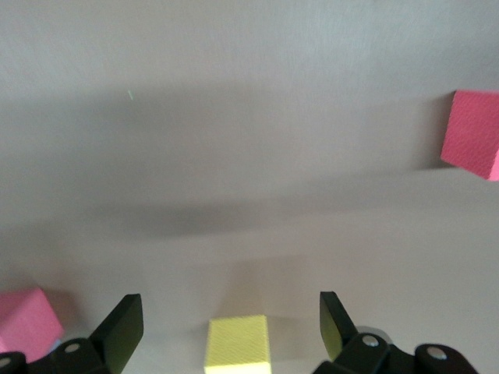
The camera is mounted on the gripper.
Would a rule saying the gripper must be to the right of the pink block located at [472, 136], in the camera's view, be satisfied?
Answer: No.
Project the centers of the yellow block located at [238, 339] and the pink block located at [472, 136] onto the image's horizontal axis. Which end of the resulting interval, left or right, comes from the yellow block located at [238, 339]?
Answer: Left.
